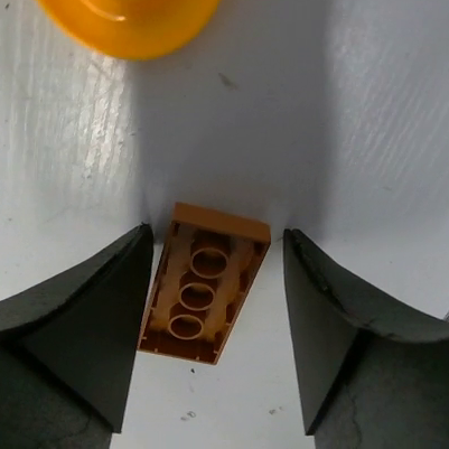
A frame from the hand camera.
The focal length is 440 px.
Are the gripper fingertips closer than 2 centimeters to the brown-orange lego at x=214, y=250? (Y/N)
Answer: Y
